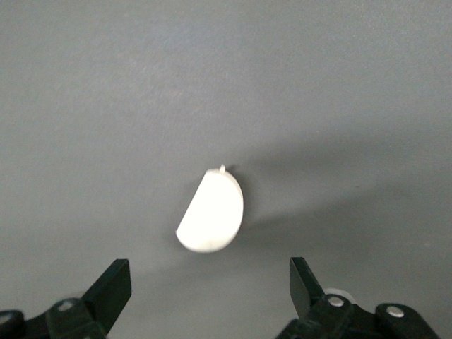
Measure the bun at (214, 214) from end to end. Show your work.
Actual size ≈ 6.9 cm
Edges: (195, 252), (234, 177)
Size in pixels = √((234 − 195)² + (252 − 177)²) = 85 px
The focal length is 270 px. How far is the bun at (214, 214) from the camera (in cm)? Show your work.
Depth = focal length × actual size / size in pixels = 270 × 6.9 / 85 = 21.9 cm
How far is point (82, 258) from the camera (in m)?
0.257
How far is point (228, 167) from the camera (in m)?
0.236
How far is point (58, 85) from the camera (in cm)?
22.7
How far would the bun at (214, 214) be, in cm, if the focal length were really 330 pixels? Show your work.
Depth = focal length × actual size / size in pixels = 330 × 6.9 / 85 = 26.8 cm
